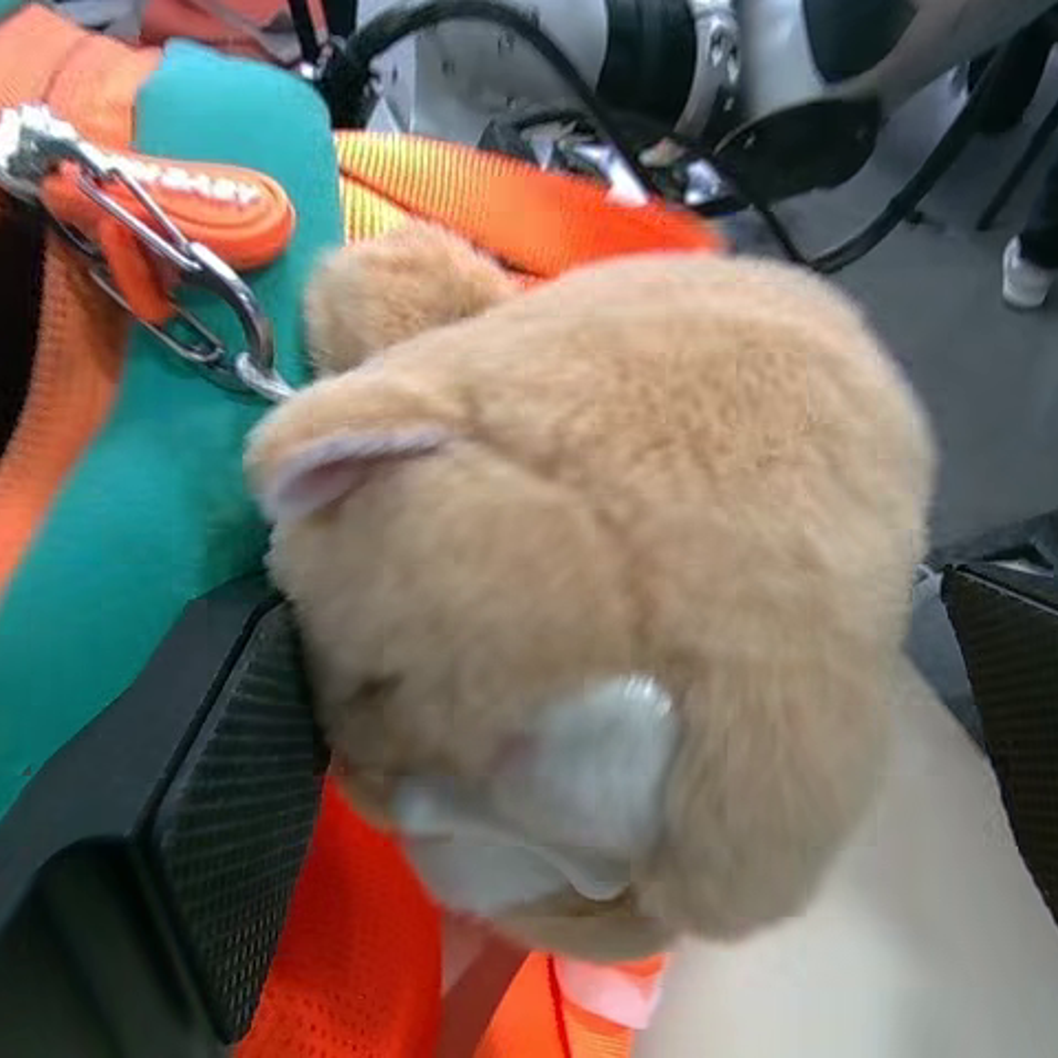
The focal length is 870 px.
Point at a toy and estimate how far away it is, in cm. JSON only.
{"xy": [598, 516], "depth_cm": 7.8}
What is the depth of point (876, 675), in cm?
8.0
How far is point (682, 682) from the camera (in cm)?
7.4
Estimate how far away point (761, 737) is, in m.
0.074
